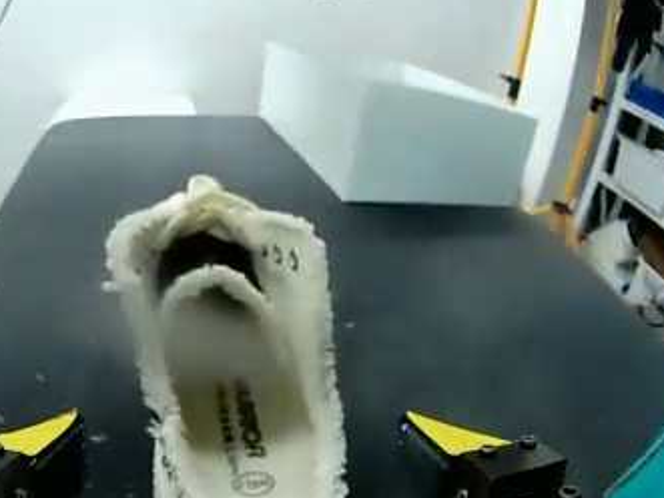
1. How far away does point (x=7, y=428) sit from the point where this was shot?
about 155 mm
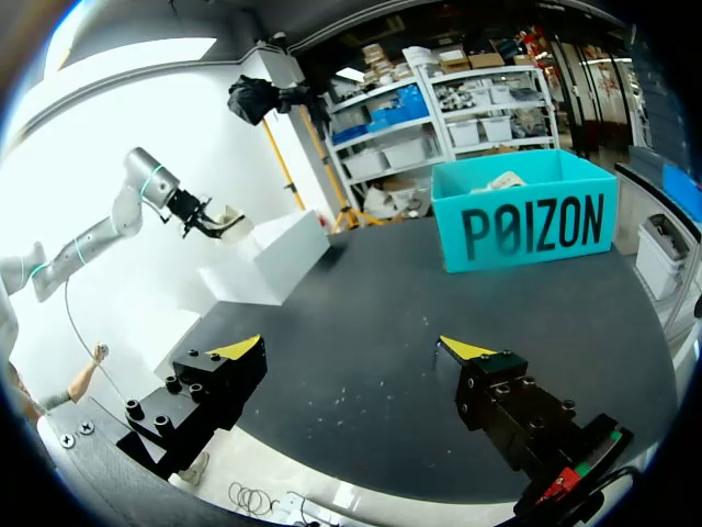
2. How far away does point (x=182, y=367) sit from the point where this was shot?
about 64 mm
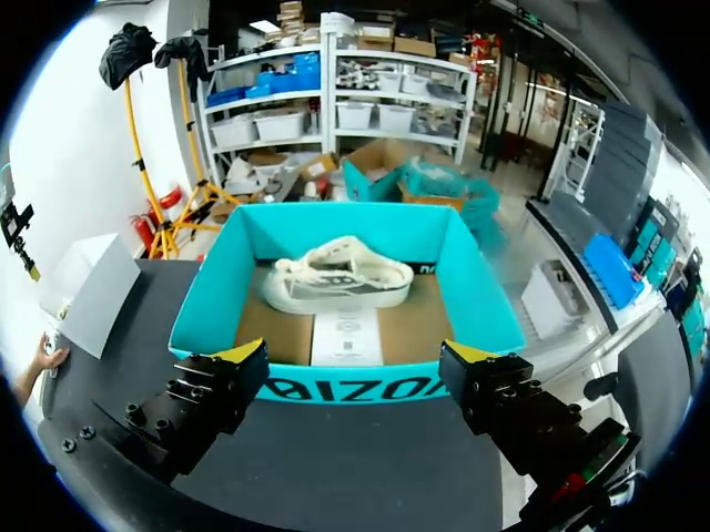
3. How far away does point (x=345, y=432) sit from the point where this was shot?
about 266 mm
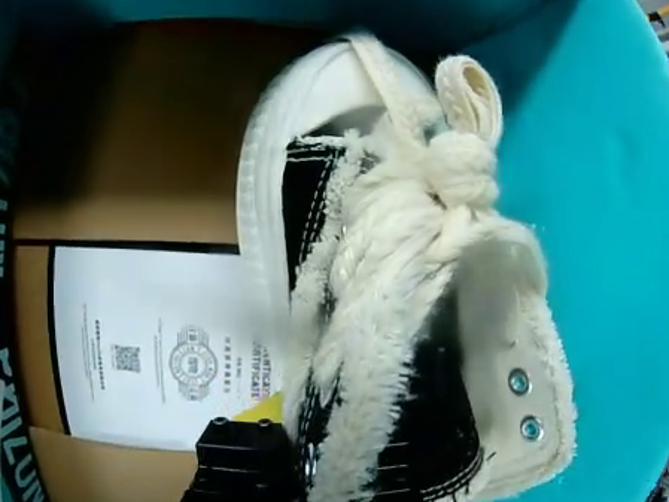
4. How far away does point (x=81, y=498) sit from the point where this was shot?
about 106 mm
